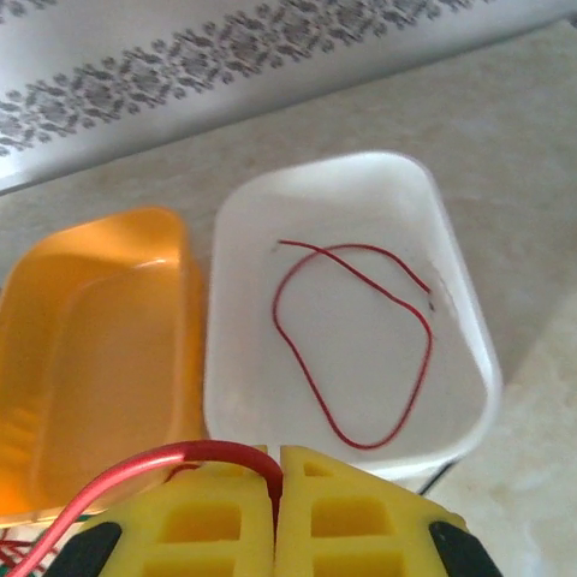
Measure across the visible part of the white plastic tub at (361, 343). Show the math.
Real size ≈ 16.8 cm
Edge pixels: (211, 304), (483, 321)
Size in pixels = √((483 - 211)² + (321 - 304)²) = 273 px
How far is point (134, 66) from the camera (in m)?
0.527
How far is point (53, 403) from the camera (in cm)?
38.4
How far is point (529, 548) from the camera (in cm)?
24.9
